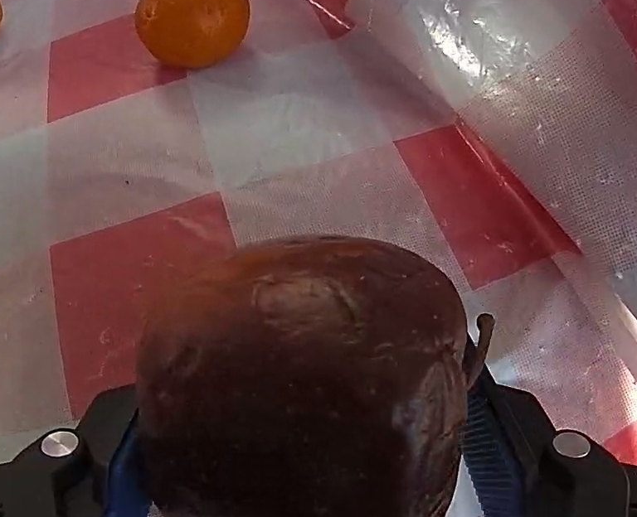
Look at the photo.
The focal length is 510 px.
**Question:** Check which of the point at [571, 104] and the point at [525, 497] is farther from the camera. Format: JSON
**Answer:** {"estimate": "point at [571, 104]"}

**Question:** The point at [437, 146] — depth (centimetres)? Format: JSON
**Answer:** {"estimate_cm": 15.8}

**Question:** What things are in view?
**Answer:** A large dark fruit-like object, a small orange fruit, a checkered plastic covering and the jaws of a gripper.

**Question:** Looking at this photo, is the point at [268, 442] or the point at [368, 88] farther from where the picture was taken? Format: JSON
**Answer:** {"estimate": "point at [368, 88]"}

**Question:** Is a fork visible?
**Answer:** No, there's no fork.

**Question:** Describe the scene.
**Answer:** A gripper's jaws are on either side of a large, dark maroon-brown object with a short stem, which looks like a fruit or vegetable. Beneath it is a shiny, wrinkled red and white checkered covering. A small round orange fruit sits near the top of the view.

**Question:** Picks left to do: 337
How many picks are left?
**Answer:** 337 picks

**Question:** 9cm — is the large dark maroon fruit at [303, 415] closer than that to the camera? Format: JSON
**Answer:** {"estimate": true}

